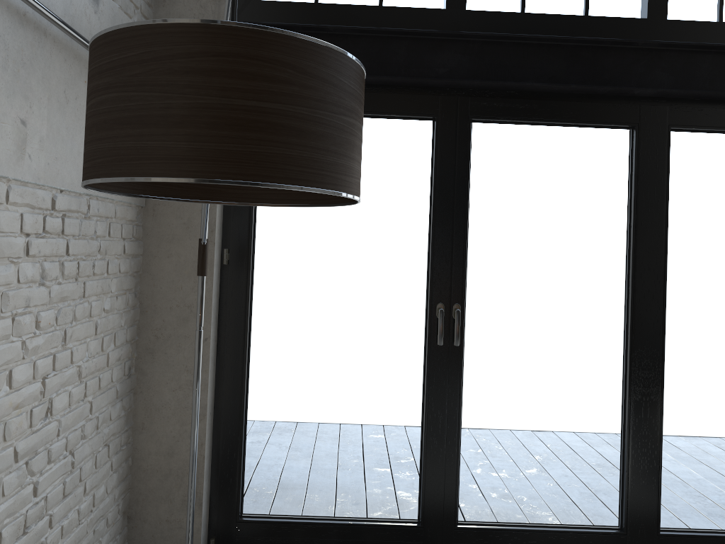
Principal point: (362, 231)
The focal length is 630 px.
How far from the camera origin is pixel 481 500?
13.1ft

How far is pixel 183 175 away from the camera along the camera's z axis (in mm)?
1030

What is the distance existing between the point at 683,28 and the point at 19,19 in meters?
2.96

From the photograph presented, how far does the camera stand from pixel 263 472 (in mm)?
4332

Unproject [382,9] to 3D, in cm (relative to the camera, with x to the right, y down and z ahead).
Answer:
(10, -111, 313)

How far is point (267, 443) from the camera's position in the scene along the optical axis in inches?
196

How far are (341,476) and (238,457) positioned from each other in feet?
4.76

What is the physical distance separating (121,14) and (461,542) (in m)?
2.88

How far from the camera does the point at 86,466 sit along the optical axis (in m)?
2.41

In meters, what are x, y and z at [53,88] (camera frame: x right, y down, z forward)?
(-1.00, -0.46, 2.02)

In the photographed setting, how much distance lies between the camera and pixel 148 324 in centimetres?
295

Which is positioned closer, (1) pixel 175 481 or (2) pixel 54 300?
(2) pixel 54 300

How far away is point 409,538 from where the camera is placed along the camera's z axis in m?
3.07

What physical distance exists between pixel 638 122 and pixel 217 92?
268 centimetres

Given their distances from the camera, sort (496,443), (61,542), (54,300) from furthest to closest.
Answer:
(496,443) > (61,542) > (54,300)

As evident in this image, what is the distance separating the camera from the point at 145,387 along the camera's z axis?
9.64ft

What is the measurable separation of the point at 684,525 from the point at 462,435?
1.96 metres

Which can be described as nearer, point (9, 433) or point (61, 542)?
point (9, 433)

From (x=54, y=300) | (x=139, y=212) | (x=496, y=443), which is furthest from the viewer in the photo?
(x=496, y=443)

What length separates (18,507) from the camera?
191 centimetres

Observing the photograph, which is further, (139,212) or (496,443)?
(496,443)

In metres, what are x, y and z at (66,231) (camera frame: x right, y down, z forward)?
(-1.02, 0.00, 2.16)

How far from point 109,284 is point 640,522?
275cm
